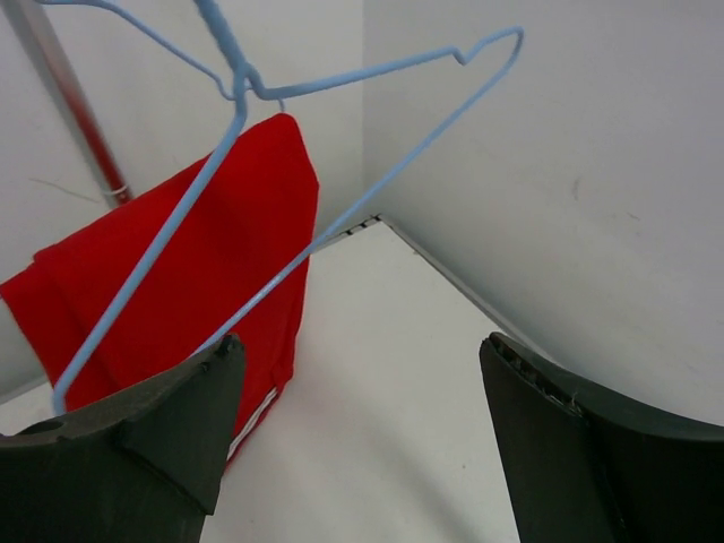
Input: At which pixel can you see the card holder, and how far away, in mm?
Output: card holder not found
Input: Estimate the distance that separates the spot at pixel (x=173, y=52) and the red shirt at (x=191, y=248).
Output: 323 mm
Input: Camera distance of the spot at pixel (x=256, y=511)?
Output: 438 mm
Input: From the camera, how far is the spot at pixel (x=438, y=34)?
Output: 526 mm
